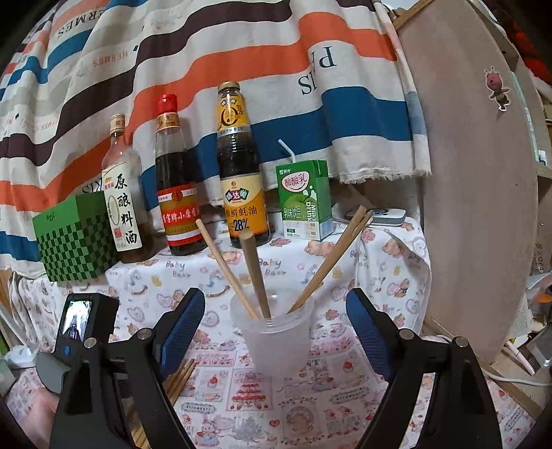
farther from lens, point [410, 345] or point [152, 244] - Point [152, 244].
farther from lens, point [290, 382] or point [164, 157] - Point [164, 157].
point [392, 225] depth estimate - 29 cm.
distance camera to point [308, 110] - 30 cm.
Euclidean distance point [239, 161] to point [392, 225] - 24 cm.
point [239, 161] distance from viewpoint - 27 cm.
